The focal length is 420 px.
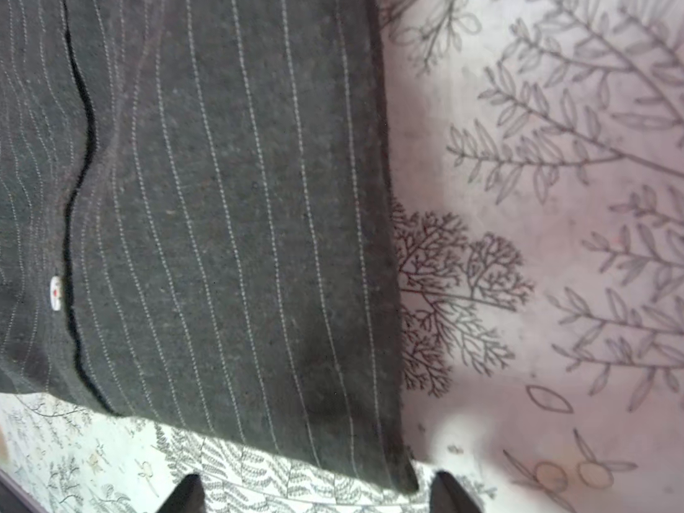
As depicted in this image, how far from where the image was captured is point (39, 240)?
0.169 meters

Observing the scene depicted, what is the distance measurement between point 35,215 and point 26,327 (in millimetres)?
61

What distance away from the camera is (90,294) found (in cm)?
13.4

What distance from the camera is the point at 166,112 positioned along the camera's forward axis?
101mm

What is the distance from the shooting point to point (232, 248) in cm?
10.5

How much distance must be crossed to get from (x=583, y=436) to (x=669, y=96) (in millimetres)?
66

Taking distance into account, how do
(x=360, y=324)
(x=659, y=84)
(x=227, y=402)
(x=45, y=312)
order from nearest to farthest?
(x=659, y=84) → (x=360, y=324) → (x=227, y=402) → (x=45, y=312)

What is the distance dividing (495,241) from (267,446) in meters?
0.085

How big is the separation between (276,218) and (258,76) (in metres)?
0.030

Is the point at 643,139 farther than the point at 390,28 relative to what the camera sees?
No

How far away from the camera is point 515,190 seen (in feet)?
0.309

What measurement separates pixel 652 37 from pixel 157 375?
145 mm

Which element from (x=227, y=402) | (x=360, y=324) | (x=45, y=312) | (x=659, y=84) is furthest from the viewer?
(x=45, y=312)

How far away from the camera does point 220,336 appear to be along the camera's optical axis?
11.4 cm

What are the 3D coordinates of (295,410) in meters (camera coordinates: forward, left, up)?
(0.110, 0.013, -0.038)

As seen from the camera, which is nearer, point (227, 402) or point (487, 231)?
point (487, 231)

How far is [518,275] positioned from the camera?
0.316ft

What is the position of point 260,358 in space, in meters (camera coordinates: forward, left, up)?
(0.111, 0.022, -0.026)

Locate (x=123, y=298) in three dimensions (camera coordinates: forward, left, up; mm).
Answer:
(125, 68, -12)

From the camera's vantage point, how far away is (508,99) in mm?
92

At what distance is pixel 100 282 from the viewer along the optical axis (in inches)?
5.07

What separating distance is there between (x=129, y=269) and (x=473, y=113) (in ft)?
0.334
